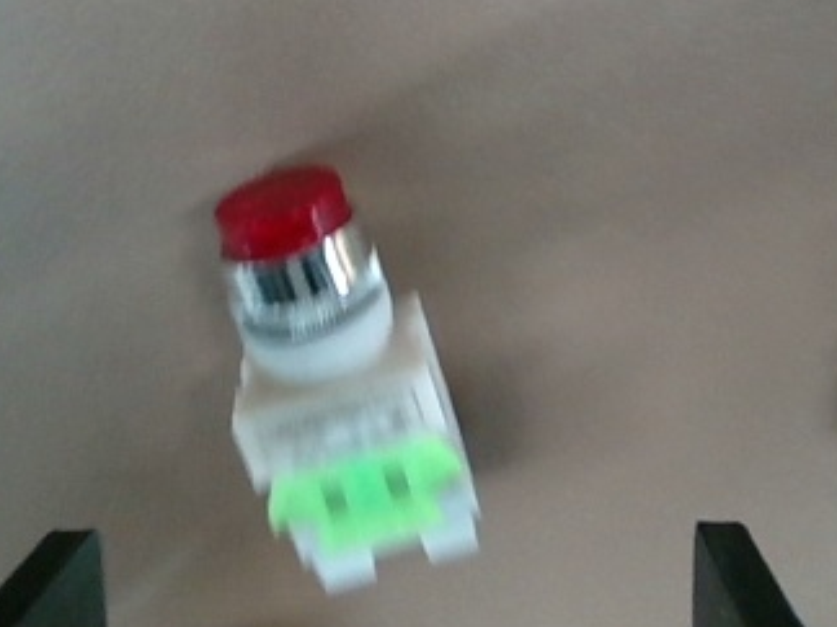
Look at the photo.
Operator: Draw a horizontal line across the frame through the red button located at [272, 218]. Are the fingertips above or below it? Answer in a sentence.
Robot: In the frame, the fingertips are below the red button located at [272, 218].
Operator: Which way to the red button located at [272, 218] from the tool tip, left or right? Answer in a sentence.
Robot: To center on the red button located at [272, 218], the arm must translate left.
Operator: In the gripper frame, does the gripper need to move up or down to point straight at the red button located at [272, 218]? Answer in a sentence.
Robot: In the end effector's frame, the vertical direction toward the red button located at [272, 218] is up.
